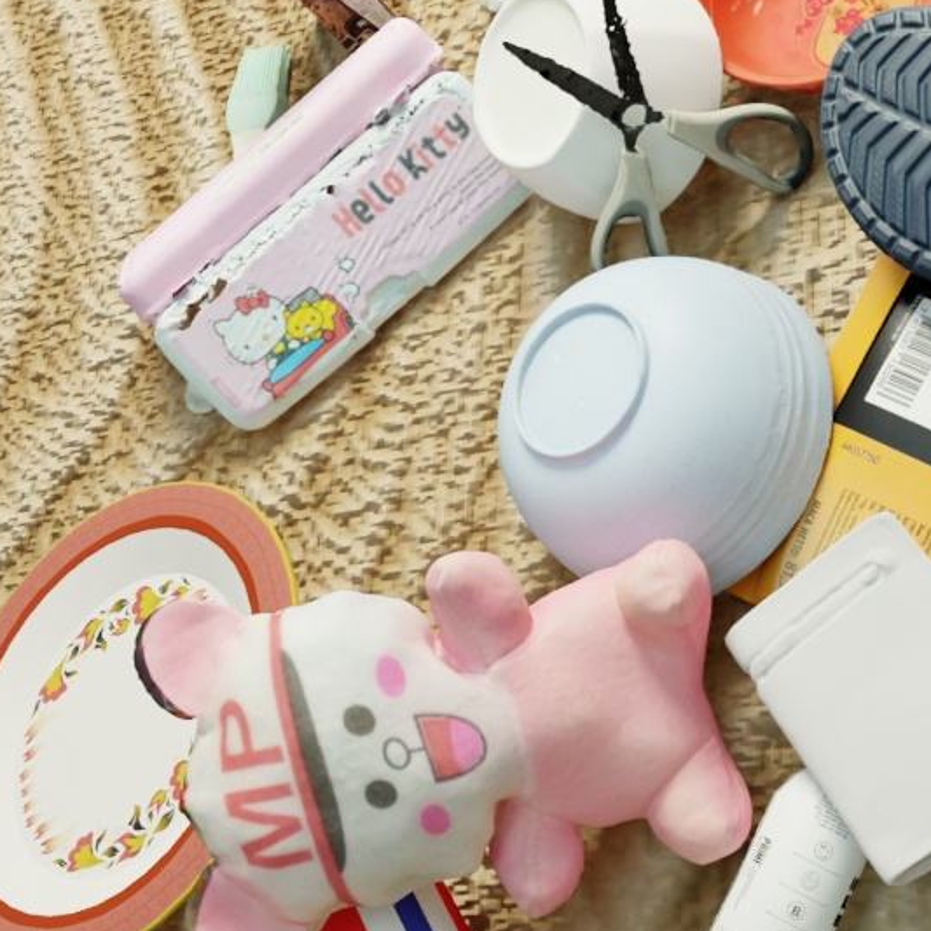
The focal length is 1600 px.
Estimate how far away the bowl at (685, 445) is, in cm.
65.4
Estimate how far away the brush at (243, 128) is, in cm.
85.3
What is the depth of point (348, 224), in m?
0.75
